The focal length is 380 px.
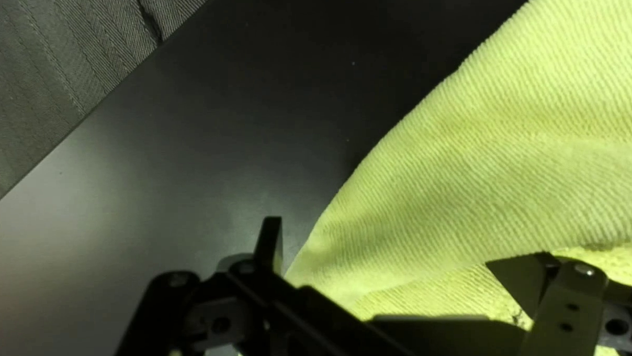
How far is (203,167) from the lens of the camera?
211 mm

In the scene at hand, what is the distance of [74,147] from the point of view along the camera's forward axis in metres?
0.238

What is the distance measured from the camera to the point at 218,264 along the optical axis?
222 mm

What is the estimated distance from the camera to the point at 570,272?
114mm

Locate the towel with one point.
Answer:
(489, 175)

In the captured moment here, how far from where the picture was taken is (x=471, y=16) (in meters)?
0.149

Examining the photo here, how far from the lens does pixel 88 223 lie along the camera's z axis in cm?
25.4

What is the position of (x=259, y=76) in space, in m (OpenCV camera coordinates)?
(-0.028, -0.049, 0.186)

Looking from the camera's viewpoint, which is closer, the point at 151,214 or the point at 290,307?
the point at 290,307

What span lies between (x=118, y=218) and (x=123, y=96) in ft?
0.259

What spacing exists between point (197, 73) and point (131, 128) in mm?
57

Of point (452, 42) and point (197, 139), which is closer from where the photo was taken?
point (452, 42)

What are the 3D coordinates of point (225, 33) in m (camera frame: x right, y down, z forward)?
(-0.044, -0.070, 0.186)

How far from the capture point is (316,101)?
179mm

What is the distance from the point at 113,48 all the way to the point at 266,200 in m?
1.079

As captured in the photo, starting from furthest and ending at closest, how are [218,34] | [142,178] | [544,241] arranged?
[142,178]
[218,34]
[544,241]

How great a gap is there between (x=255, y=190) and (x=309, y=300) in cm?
11.7

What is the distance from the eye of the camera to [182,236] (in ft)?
0.752
